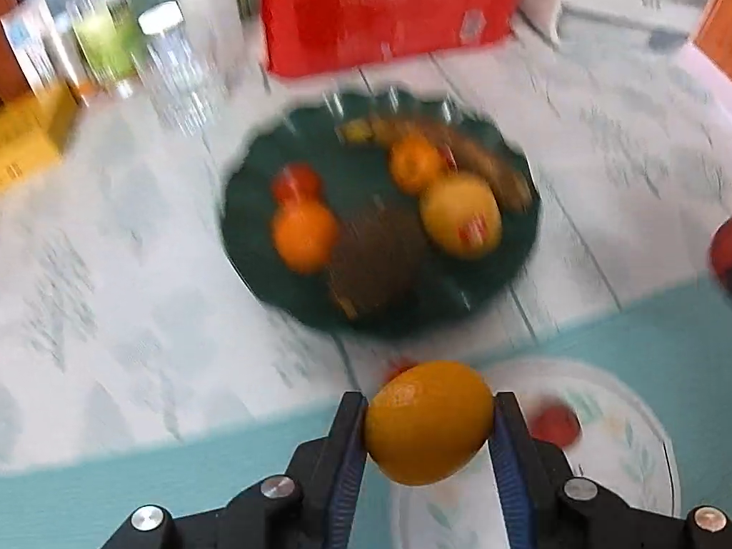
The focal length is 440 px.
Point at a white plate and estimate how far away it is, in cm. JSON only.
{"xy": [450, 537], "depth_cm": 23.8}
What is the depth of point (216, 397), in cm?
26.2
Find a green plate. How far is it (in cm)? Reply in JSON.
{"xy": [453, 290], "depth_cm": 30.3}
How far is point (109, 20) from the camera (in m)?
0.308
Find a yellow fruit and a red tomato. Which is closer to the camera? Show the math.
Yellow fruit: at (430, 418), depth ≈ 10.3 cm
Red tomato: at (295, 183), depth ≈ 30.8 cm
Compare the depths: 10.3 < 30.8
Closer: yellow fruit
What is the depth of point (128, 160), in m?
0.346
